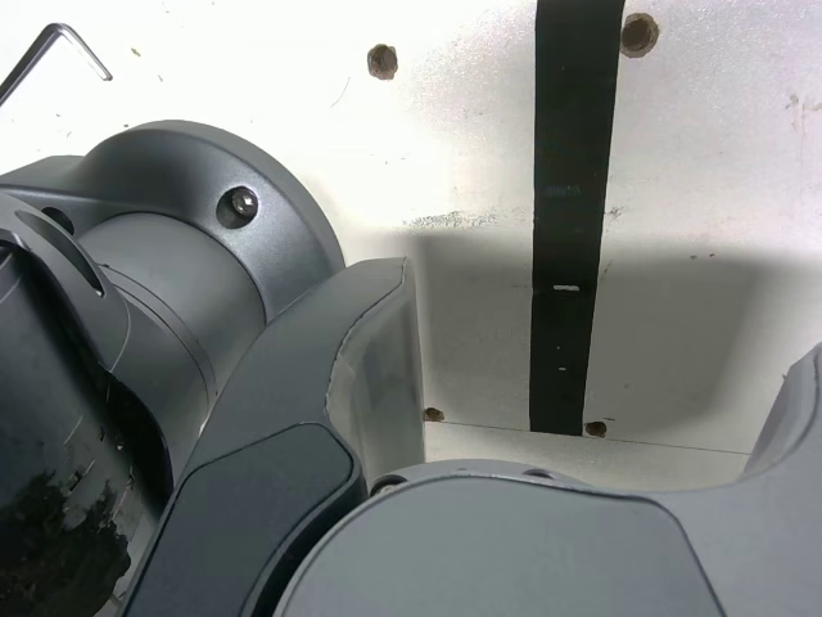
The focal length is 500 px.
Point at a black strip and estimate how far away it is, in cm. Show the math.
Position in the image: (568, 219)
Edges: (534, 212), (602, 218)
Size in the image = √((602 - 534)² + (218 - 212)²) = 68 px
True size ≈ 1.9 cm
Depth = focal length · true size / size in the image = 500 · 1.9 / 68 = 14.0 cm
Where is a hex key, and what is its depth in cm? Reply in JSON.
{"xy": [46, 37], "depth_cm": 15.4}
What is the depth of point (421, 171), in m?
0.15
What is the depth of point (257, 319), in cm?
16.2
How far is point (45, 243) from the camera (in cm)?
9.3
